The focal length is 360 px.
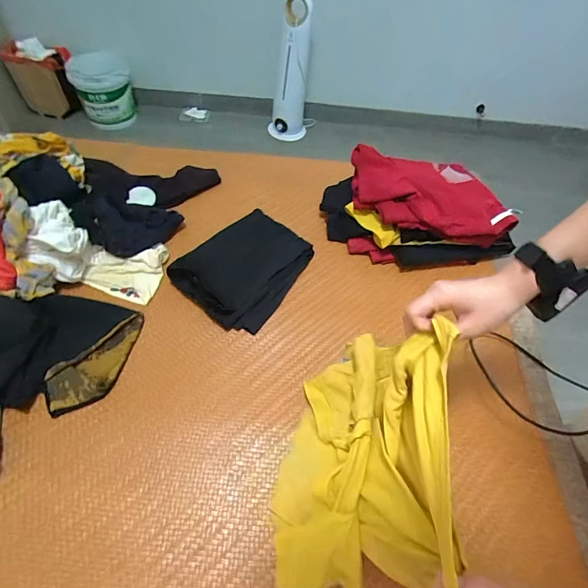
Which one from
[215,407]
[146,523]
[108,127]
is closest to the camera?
[146,523]

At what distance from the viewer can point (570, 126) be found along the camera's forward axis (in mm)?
2007

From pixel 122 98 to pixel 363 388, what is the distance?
1.812 m

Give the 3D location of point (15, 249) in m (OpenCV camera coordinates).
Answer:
(-0.445, -0.070, 0.581)

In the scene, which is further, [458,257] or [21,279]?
[458,257]

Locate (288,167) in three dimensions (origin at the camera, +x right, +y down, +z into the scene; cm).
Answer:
(-1.3, -31.1, 89.5)

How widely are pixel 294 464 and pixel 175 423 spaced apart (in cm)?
18.7

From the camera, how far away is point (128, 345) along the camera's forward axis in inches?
23.51

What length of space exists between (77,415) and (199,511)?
9.11 inches

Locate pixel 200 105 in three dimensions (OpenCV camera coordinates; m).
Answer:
(-0.476, -0.961, 1.854)

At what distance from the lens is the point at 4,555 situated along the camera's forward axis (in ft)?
1.483

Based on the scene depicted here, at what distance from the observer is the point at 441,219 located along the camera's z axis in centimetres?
67.8

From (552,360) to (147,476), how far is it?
2.202 feet

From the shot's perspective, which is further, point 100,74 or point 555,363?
point 100,74

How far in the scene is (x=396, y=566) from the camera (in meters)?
0.366

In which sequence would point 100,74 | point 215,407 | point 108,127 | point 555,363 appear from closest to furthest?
point 215,407 < point 555,363 < point 100,74 < point 108,127

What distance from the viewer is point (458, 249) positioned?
72.7 cm

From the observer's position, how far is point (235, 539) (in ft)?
1.544

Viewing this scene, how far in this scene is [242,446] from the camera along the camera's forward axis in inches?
20.99

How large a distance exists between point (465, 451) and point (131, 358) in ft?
1.784

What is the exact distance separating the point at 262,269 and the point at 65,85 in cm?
160.6

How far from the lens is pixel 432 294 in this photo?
40.1 centimetres

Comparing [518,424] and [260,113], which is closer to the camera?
[518,424]
